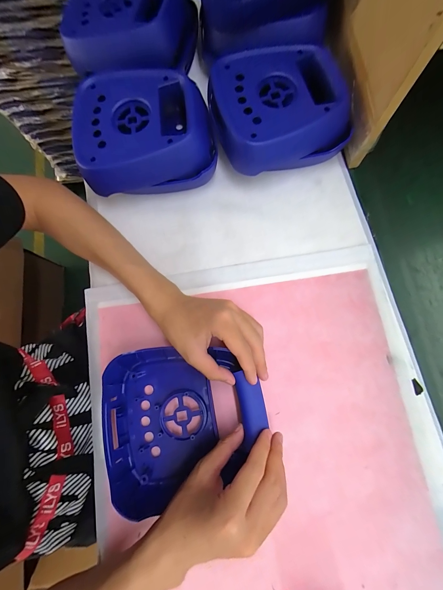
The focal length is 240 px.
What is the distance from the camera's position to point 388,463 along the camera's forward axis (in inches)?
11.32

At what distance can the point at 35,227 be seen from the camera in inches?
12.23

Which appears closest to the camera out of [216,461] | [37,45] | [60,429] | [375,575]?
[216,461]

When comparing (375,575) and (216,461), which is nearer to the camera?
(216,461)

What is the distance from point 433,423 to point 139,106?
0.55m

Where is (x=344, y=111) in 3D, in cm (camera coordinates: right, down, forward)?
(16.0, -23.7, 31.4)

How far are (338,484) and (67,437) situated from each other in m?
0.37

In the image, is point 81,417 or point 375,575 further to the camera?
point 81,417

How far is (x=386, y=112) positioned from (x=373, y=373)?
12.29 inches

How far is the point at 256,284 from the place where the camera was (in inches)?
13.08

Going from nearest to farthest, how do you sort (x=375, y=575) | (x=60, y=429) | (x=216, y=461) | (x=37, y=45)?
(x=216, y=461) → (x=375, y=575) → (x=60, y=429) → (x=37, y=45)

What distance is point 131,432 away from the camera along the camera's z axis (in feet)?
0.96

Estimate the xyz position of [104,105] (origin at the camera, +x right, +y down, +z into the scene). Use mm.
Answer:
(-154, -249, 319)

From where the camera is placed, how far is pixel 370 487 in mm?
285

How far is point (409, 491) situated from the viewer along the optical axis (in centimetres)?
27.9

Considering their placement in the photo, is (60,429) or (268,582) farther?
(60,429)

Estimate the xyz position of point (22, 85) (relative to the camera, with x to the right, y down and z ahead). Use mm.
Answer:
(-618, -652, 754)

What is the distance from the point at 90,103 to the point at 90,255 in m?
0.21

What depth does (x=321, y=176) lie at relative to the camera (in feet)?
1.20

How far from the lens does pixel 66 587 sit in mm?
252

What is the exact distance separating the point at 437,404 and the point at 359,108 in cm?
40.2

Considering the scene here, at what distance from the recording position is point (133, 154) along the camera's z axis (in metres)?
0.30

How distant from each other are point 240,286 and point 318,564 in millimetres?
329
